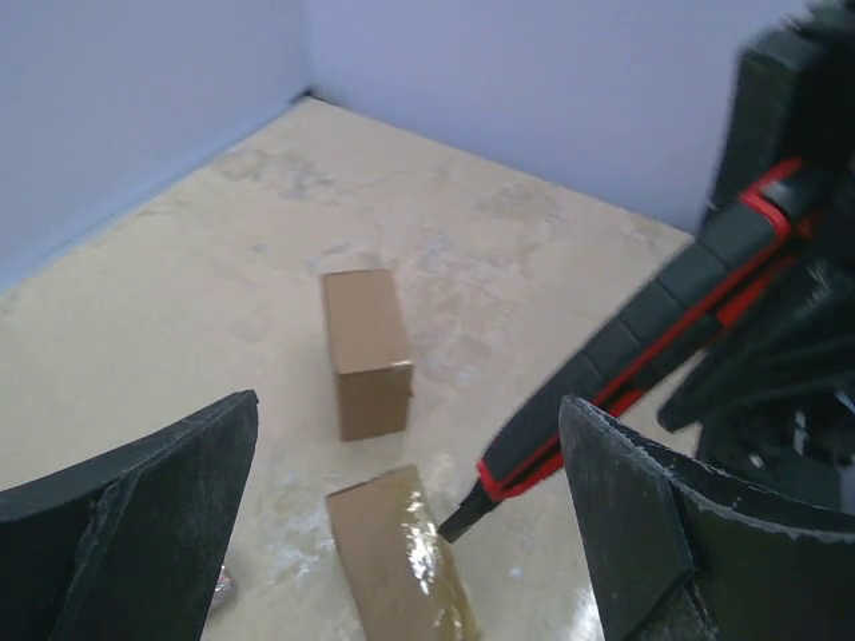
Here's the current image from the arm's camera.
Input: Starting from the middle of the photo, should the arm slide right or left to avoid the red-and-black cutter?
Output: left
Input: One statement says the red-and-black cutter is right of the image centre; another says it is left. Which should be accepted, the first or the second?
Output: the first
